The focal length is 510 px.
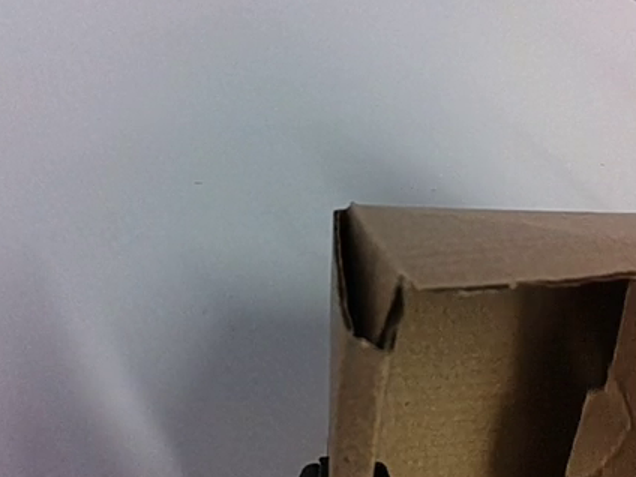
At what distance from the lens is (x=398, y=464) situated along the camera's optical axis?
12.6cm

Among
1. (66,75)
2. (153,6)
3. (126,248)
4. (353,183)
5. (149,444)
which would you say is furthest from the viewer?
(153,6)

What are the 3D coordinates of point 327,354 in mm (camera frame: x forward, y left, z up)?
(183, -3, -42)

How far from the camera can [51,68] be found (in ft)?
0.874

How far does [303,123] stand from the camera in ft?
0.850

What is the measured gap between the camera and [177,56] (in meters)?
0.284

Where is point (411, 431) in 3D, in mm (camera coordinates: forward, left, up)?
(125, -24, -50)

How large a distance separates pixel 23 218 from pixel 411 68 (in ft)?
0.778

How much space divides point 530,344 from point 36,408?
0.525 feet

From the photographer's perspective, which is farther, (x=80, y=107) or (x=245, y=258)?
(x=80, y=107)

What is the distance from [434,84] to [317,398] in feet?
0.680

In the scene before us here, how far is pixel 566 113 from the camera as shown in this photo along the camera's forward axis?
30.2cm

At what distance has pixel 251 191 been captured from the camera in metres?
0.226

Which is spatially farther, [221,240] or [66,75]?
[66,75]

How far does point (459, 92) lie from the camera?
0.973 ft

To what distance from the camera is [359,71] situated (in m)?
0.295

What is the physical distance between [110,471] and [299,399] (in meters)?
0.069

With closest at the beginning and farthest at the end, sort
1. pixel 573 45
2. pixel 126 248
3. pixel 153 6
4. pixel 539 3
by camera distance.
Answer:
pixel 126 248, pixel 153 6, pixel 573 45, pixel 539 3

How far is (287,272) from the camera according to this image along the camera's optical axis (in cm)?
20.3

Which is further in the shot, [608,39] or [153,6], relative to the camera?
[608,39]

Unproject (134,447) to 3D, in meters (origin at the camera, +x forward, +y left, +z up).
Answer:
(0.152, 0.061, -0.069)

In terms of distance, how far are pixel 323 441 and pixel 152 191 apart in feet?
0.425

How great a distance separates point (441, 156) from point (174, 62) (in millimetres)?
162
